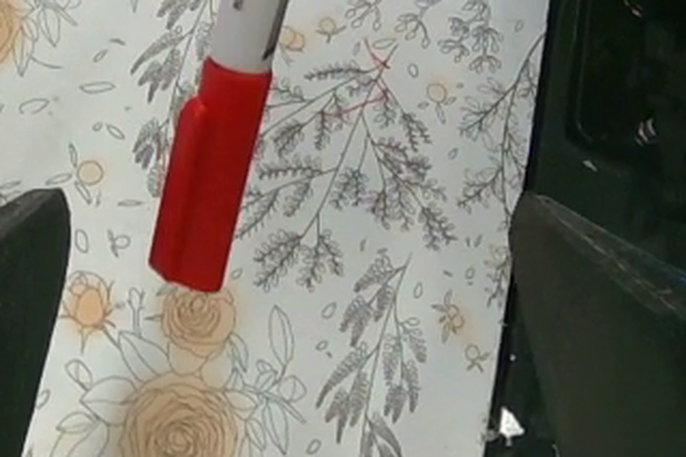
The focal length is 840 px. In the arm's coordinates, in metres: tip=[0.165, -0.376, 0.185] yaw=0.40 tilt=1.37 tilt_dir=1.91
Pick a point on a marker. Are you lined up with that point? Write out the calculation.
Marker: at (221, 119)
Where the gripper would land if lowered straight down: (175, 373)
Error right in the image ~ -0.016 m (measured parallel to the ground, though from here the point appears right of the landing spot)
Error up in the image ~ 0.005 m
Image right, in the arm's axes = (cos(yaw), sin(yaw)) = (cos(0.40), sin(0.40)) = (0.921, 0.389)
Image up, in the arm's axes = (-sin(yaw), cos(yaw)) = (-0.389, 0.921)
Move = error right * image right + error up * image up = -0.016 * (0.921, 0.389) + 0.005 * (-0.389, 0.921) = (-0.017, -0.002) m
Target = tip + move = (0.165, -0.376) + (-0.017, -0.002) = (0.148, -0.378) m
Distance to move = sqrt((-0.017)**2 + (-0.002)**2) = 0.017 m
Lined up (within 0.02 m)? 0.017 < 0.02, so yes
